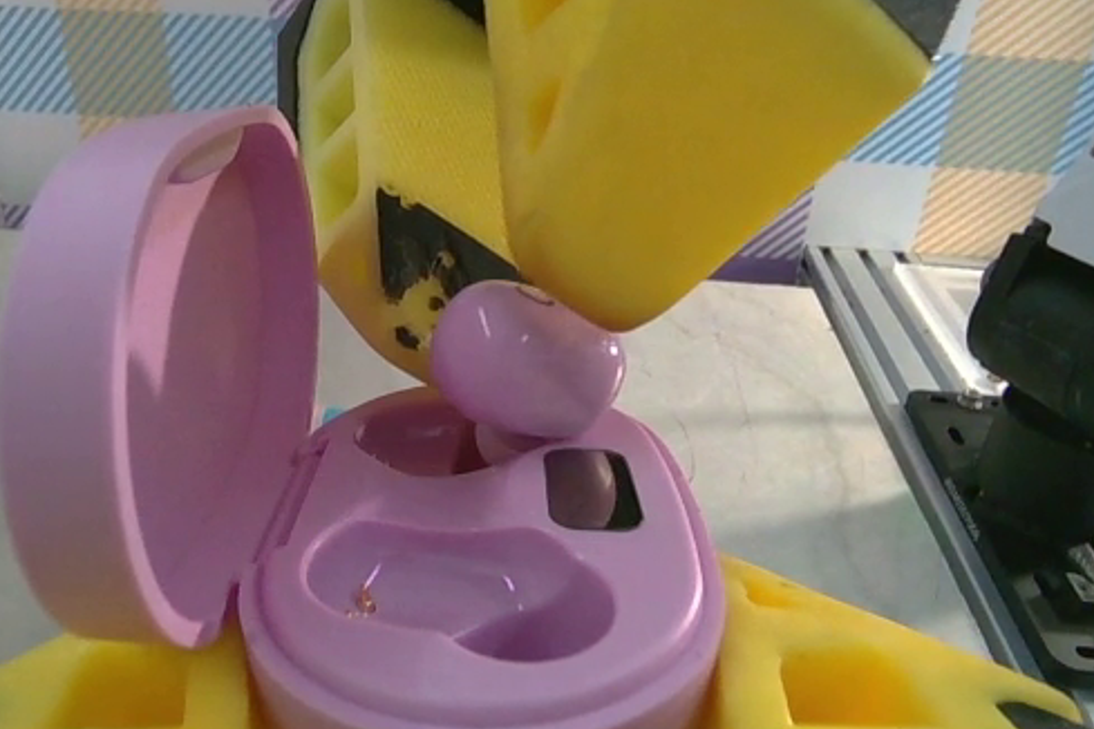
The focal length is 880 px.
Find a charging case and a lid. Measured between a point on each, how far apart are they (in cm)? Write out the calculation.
Charging case: at (341, 580), depth ~ 7.2 cm
Lid: at (157, 363), depth ~ 7.6 cm
Difference in the image plane ~ 2.4 cm
Depth difference = 7.6 - 7.2 = 0.4 cm
Total distance = sqrt(difference in the image plane**2 + depth difference**2) = sqrt(2.4**2 + 0.4**2) = 2.4 cm
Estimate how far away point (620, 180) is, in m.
0.073
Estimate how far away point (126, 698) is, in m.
0.067
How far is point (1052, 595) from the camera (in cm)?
38.9
